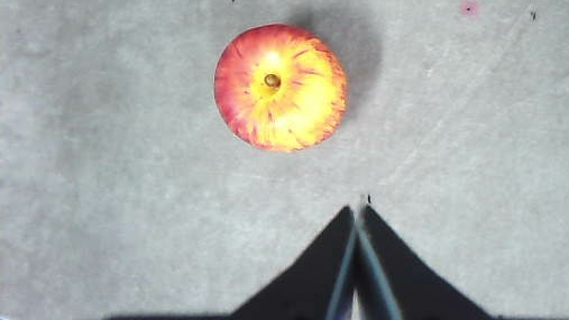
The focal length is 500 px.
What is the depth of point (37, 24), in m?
0.40
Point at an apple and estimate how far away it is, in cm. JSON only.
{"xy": [281, 88], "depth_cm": 28.2}
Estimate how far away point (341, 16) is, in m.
0.34
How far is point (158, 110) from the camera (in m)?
0.37
